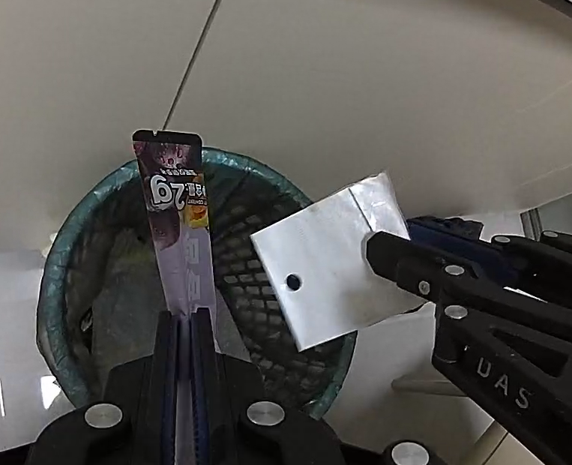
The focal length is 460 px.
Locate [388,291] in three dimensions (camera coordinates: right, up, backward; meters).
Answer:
(0.046, -0.025, -0.198)

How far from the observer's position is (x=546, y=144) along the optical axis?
61.5 cm

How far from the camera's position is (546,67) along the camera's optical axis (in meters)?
0.35

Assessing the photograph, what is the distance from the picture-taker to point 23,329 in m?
0.73

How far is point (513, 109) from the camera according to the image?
448mm

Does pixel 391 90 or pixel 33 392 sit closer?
pixel 391 90

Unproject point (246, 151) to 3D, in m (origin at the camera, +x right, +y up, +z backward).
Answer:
(-0.037, 0.079, -0.443)

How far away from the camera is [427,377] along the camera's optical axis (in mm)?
1076

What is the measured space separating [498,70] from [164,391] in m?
0.38

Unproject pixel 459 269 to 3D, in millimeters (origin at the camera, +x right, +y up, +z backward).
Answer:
(62, -13, -154)

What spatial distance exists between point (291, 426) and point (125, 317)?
0.46 m

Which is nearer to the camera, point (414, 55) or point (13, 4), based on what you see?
point (13, 4)

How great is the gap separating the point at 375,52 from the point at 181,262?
0.24 meters

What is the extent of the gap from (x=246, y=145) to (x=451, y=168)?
367mm

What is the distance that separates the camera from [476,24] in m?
0.28

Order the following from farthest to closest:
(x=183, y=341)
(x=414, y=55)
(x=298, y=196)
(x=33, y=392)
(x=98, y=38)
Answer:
(x=33, y=392) > (x=298, y=196) > (x=414, y=55) > (x=98, y=38) > (x=183, y=341)

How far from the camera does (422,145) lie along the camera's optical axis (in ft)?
1.73

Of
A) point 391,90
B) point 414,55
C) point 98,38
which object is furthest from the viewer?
point 391,90

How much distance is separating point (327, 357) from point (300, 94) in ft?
0.79

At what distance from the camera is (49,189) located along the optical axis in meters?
0.43

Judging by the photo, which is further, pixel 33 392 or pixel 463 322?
pixel 33 392

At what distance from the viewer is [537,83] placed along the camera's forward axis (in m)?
0.39
